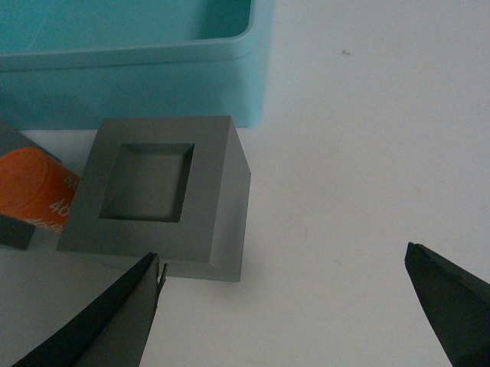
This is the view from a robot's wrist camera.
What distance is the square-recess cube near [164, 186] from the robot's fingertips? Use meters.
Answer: about 0.104 metres
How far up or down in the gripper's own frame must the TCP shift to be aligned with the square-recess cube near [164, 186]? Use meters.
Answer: down by 0.023 metres
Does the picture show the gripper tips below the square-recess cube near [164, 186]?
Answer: yes
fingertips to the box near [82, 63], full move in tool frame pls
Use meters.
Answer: left by 0.122 metres, then up by 0.039 metres, then forward by 0.150 metres
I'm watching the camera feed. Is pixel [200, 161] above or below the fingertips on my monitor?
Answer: above
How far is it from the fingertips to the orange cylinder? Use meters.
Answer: about 0.170 metres
